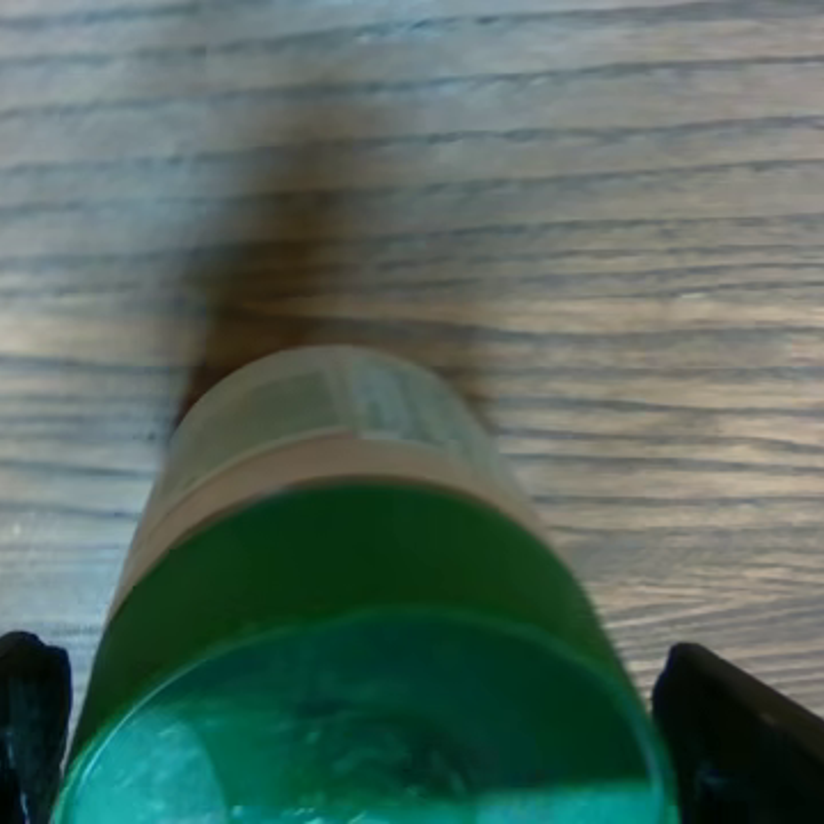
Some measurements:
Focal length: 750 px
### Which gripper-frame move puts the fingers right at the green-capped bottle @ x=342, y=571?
0.0 cm left, 2.4 cm up and 0.9 cm back

